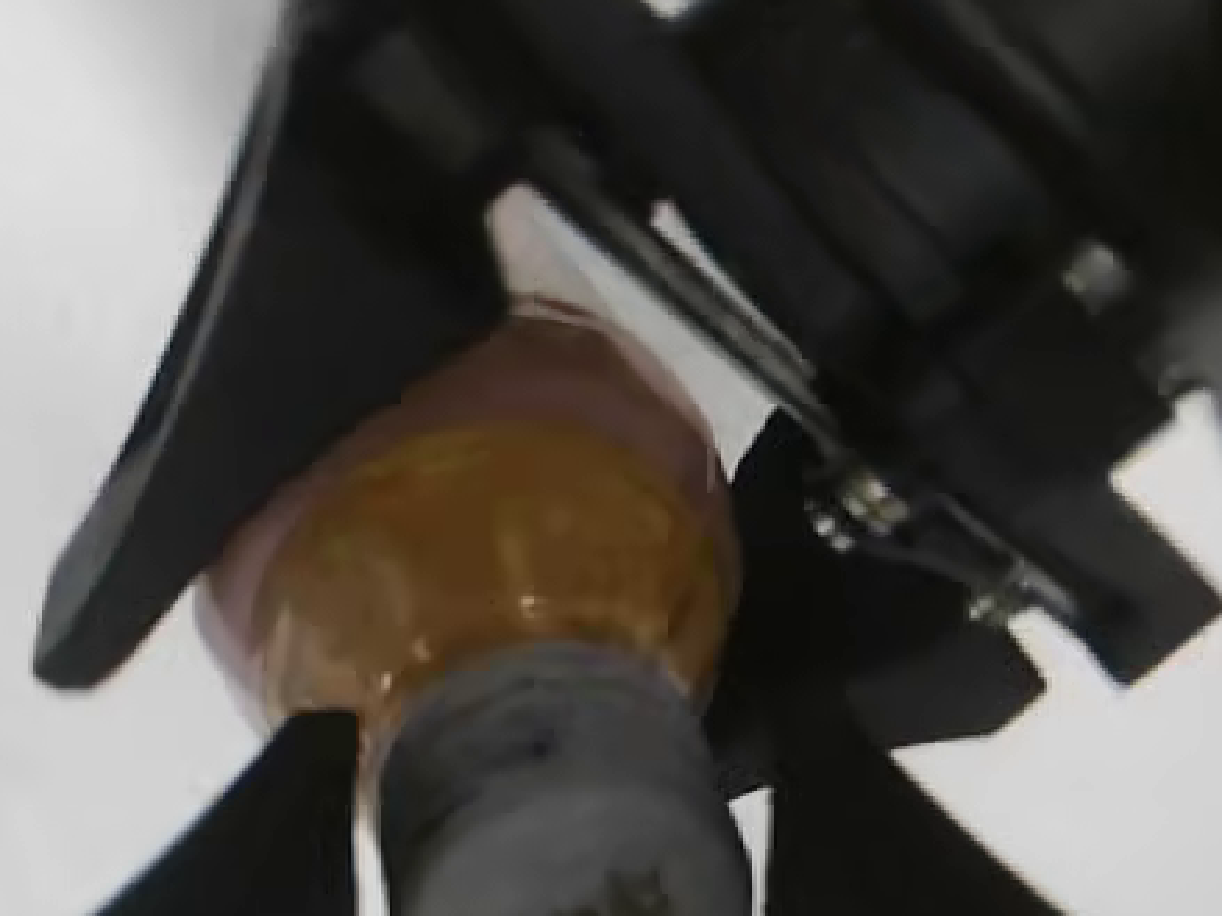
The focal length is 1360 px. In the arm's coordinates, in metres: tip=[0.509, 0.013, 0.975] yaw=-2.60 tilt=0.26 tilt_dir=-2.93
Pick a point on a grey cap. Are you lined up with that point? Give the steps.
Grey cap: pixel (566, 903)
Spot straight below the gripper: (572, 816)
Offset right in the picture: about -0.004 m
Offset up in the picture: about 0.006 m (measured in the arm's xy plane; from this camera angle, the point appears below the landing spot)
Picture right, in the arm's axes = (cos(yaw), sin(yaw)) = (cos(-2.60), sin(-2.60)) = (-0.857, -0.516)
Picture up, in the arm's axes = (-sin(yaw), cos(yaw)) = (0.516, -0.857)
Move = offset right * picture right + offset up * picture up = -0.004 * (-0.857, -0.516) + 0.006 * (0.516, -0.857) = (0.007, -0.003) m
Target = tip + move = (0.509, 0.013) + (0.007, -0.003) = (0.516, 0.010) m
Length of the move = sqrt(0.007^2 + (-0.003)^2) = 0.008 m
Lined up (within 0.02 m)? 0.008 < 0.02, so yes
